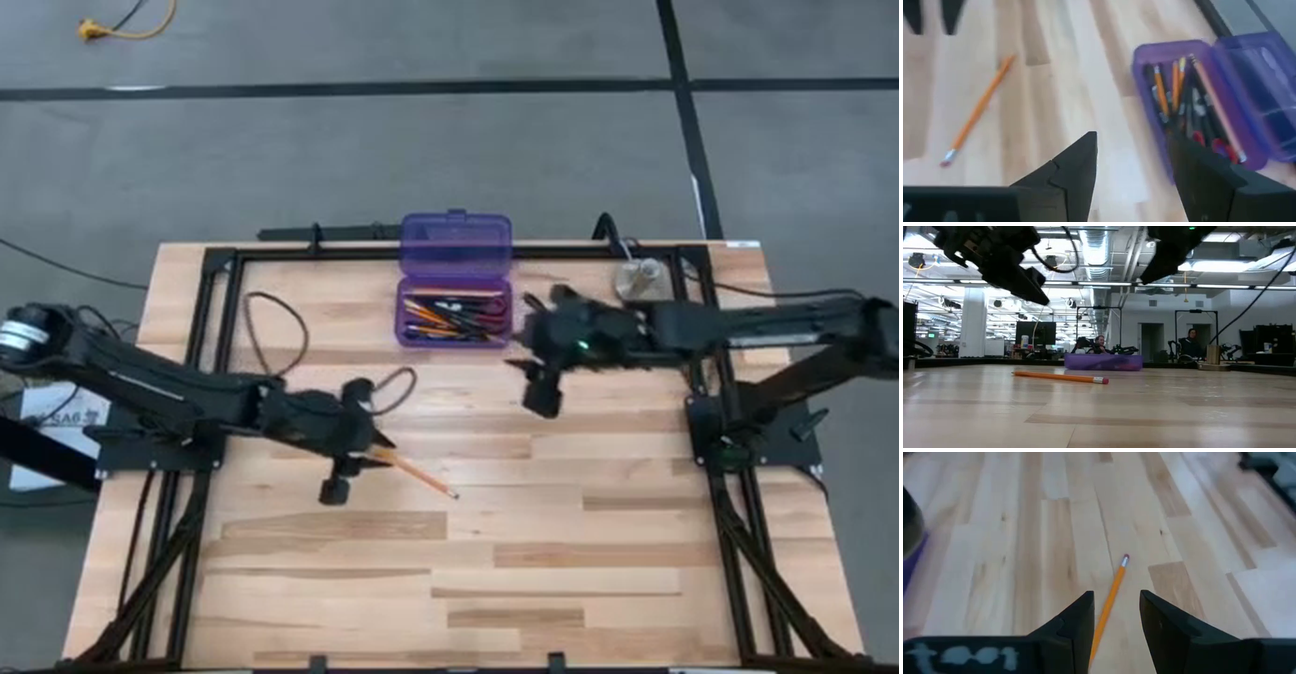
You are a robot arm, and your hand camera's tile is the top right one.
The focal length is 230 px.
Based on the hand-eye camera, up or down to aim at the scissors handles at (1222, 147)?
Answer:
Down
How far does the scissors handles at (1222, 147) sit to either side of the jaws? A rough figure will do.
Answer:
6 in to the right
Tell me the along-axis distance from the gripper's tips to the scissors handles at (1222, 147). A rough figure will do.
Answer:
Approx. 7 in
